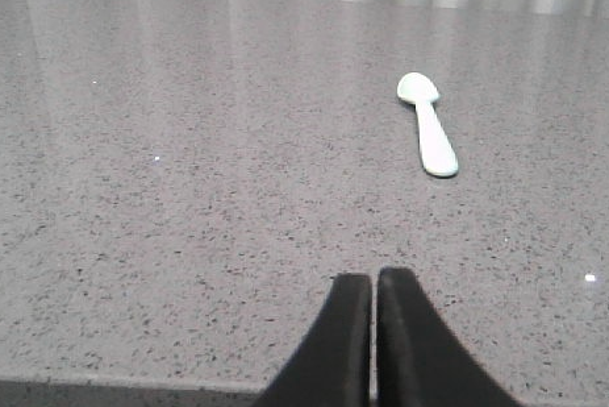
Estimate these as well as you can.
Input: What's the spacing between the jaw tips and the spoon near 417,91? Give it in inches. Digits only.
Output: 15.8
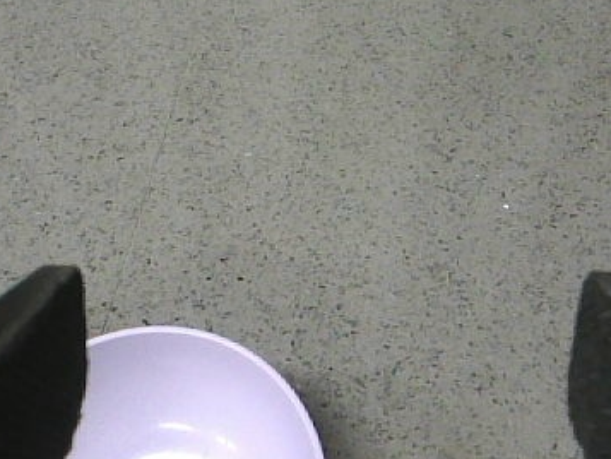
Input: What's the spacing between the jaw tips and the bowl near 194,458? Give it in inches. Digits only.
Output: 10.4
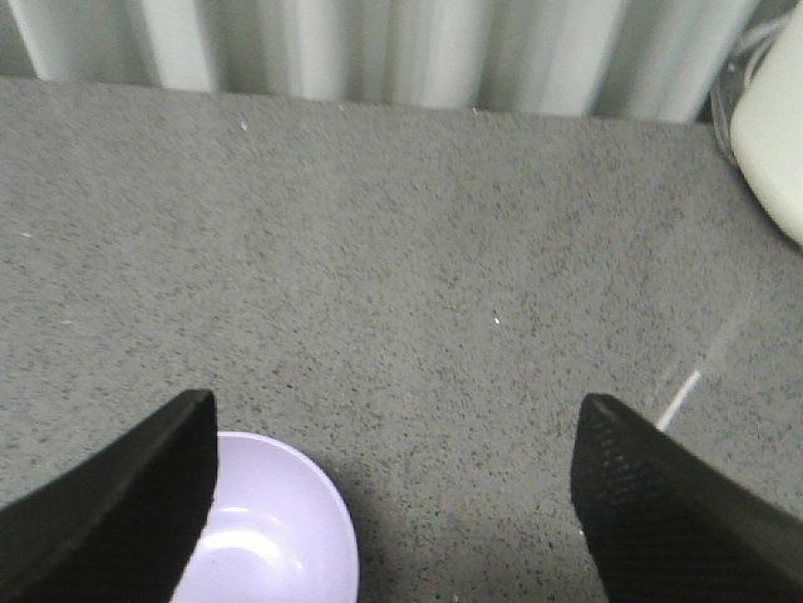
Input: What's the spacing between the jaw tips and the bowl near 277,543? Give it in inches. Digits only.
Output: 9.2
